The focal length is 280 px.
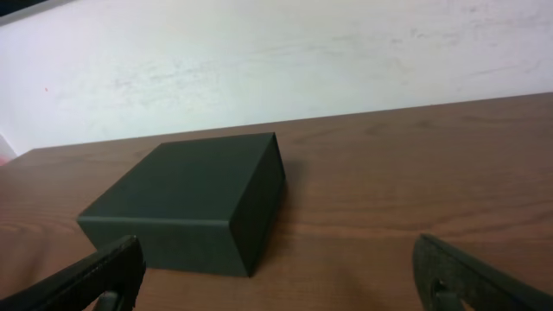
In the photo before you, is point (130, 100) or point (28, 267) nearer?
point (28, 267)

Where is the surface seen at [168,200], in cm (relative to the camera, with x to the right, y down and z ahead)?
(-11.9, 5.3, 31.4)

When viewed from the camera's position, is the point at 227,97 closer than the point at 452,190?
No

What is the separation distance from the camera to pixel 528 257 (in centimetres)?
24.8

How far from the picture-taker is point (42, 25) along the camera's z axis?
2.397ft

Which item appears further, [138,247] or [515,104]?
[515,104]

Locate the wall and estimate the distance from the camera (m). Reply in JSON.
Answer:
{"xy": [258, 60], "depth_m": 0.620}

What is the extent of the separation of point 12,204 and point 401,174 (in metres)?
0.747

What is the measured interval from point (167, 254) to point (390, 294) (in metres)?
0.232

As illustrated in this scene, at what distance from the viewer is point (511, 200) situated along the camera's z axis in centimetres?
30.5

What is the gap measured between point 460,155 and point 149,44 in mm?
686

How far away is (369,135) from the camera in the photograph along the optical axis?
0.498 metres

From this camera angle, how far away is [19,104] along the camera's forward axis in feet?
2.979

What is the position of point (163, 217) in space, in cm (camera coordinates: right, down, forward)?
(-11.4, 6.6, 28.9)

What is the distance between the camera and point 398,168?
0.398 m

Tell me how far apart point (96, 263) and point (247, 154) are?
0.294 meters

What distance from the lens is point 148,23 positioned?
0.650m

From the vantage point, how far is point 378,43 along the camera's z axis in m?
0.541
